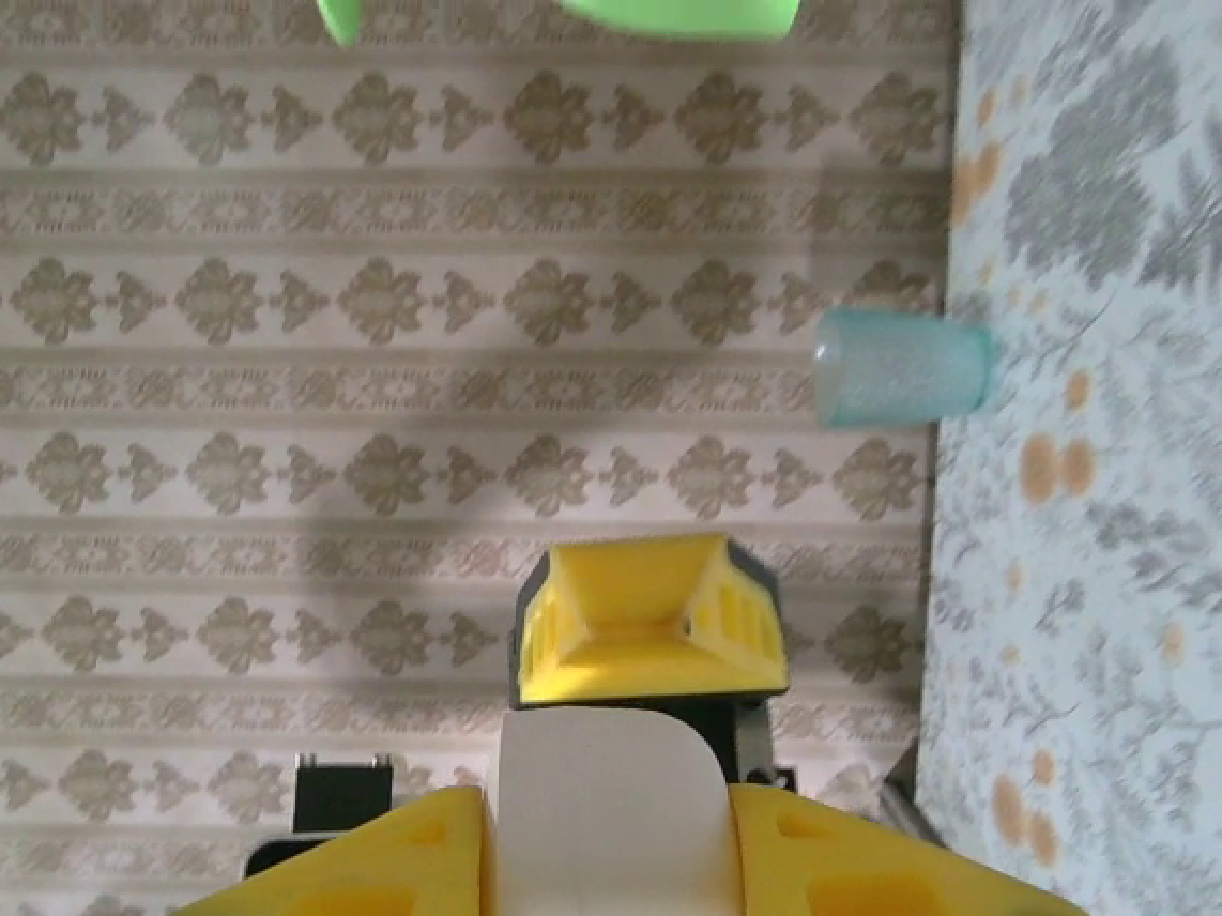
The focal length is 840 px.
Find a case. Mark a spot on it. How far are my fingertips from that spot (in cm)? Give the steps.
Where the fingertips would meet: at (609, 831), depth ~ 9.3 cm
Case: at (615, 814), depth ~ 8.0 cm
Ahead = object depth - fingertip depth = 8.0 - 9.3 = -1.3 cm
Right of the fingertips ~ 0.0 cm
Down from the fingertips ~ -0.7 cm
Total distance = sqrt(ahead**2 + right**2 + down**2) = sqrt((-1.3)**2 + 0.0**2 + (-0.7)**2) = 1.5 cm
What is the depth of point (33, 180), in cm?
67.1
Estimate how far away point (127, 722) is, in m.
0.741
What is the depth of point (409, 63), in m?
0.654
